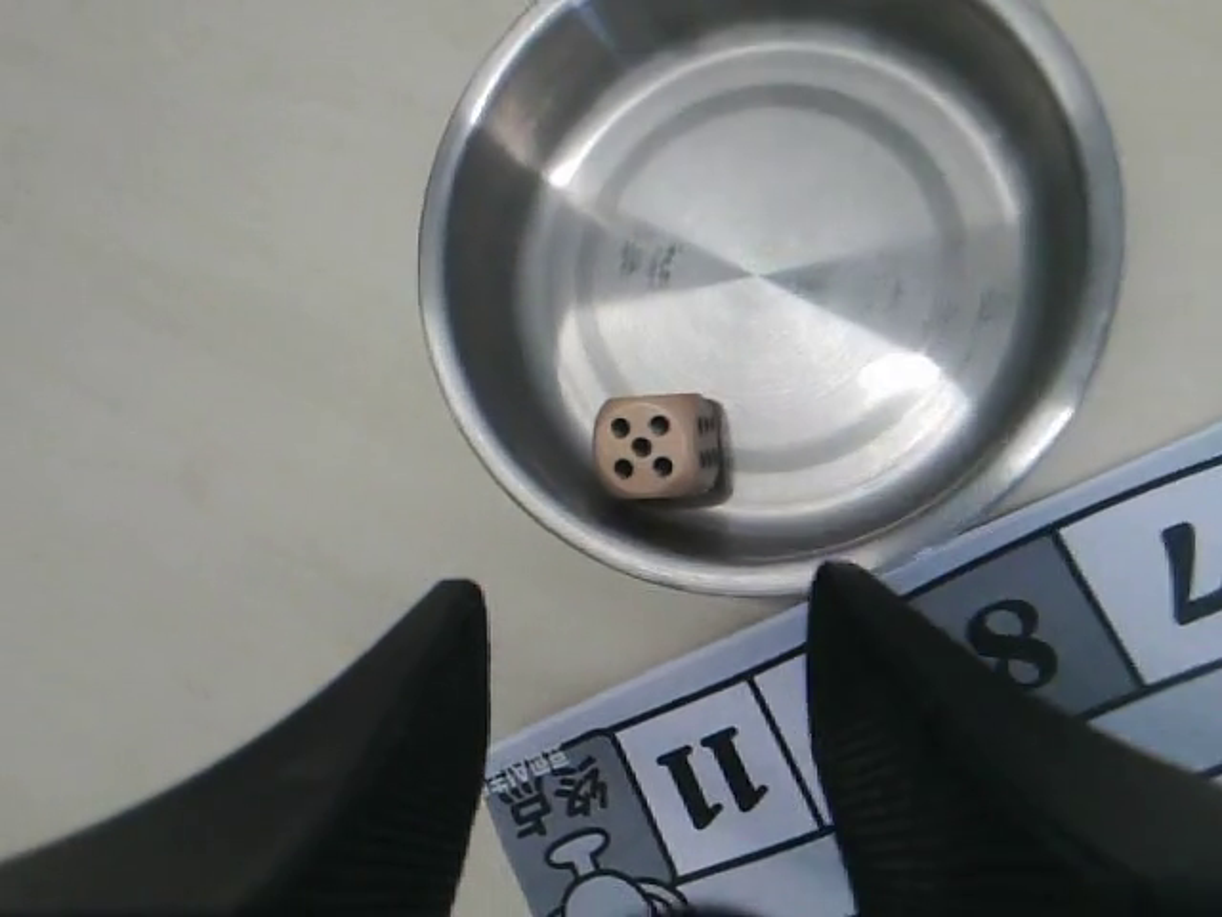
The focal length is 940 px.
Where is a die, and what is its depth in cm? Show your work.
Pixel: (655, 440)
Endpoints: (594, 450), (720, 444)
Size in the image = √((720 - 594)² + (450 - 444)²) = 126 px
True size ≈ 3.7 cm
Depth = focal length × true size / size in the image = 940 × 3.7 / 126 = 27.6 cm
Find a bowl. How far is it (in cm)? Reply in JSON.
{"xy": [833, 218], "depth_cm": 27.7}
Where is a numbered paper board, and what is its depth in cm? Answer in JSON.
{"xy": [669, 793], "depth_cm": 27.9}
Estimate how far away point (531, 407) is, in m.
0.283
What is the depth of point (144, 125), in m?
0.366
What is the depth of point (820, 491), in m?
0.270
